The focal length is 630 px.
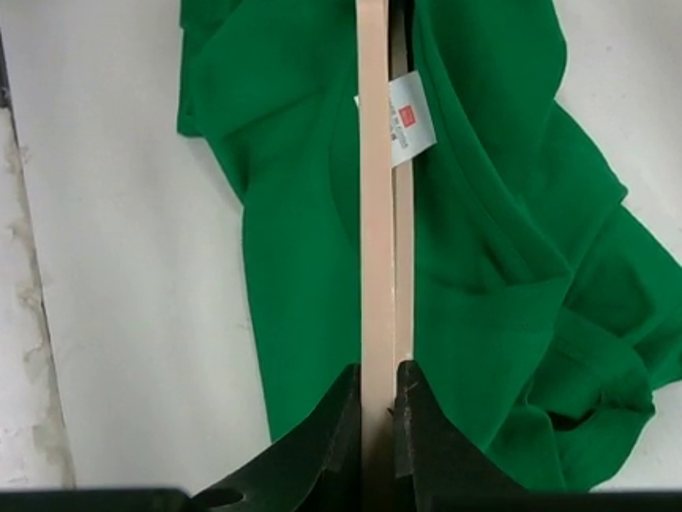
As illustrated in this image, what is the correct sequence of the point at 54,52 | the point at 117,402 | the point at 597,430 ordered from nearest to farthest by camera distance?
1. the point at 597,430
2. the point at 117,402
3. the point at 54,52

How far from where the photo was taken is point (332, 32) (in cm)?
32.7

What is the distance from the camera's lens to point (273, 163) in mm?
336

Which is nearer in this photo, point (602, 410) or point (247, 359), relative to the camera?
point (602, 410)

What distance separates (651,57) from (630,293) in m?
0.191

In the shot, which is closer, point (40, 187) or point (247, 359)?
point (247, 359)

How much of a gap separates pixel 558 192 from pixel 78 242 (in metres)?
0.259

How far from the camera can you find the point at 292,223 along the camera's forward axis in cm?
32.2

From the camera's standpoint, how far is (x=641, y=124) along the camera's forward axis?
0.367 meters

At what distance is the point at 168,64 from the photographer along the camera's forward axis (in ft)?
1.344

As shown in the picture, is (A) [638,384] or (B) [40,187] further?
(B) [40,187]

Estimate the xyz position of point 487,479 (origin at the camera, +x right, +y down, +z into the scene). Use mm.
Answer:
(19, 29, 77)

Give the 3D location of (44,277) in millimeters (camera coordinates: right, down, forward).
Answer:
(-157, 12, 349)

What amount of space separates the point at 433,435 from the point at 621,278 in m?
0.226

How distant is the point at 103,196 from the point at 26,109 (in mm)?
83

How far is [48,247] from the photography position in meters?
0.357

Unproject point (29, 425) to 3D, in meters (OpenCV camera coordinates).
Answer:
(-0.150, 0.082, 0.311)

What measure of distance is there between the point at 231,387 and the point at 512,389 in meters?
0.141

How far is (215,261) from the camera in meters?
0.346

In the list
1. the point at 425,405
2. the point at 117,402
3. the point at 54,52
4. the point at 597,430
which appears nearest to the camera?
the point at 425,405

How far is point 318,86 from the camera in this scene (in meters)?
0.332

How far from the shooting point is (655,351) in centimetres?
27.2
